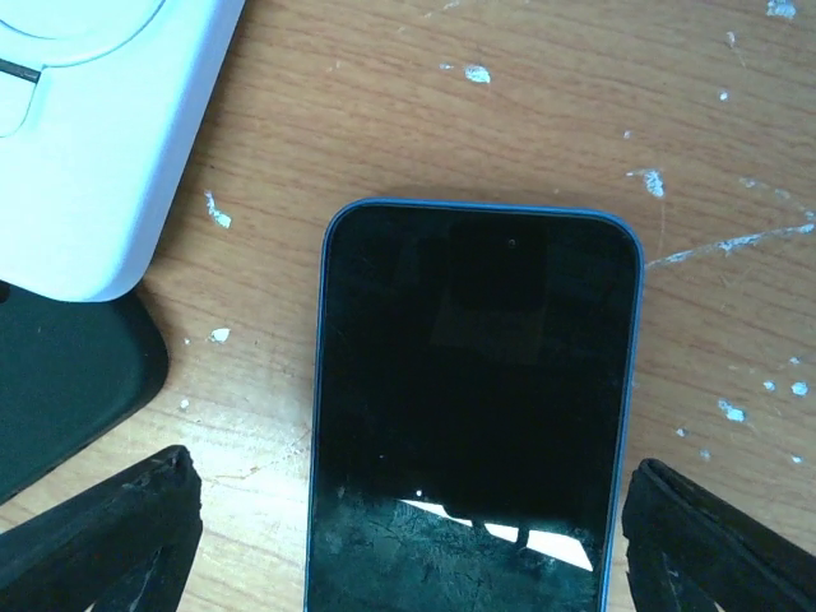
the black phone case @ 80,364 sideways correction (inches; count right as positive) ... -3.2
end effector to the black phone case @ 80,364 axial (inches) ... 1.2
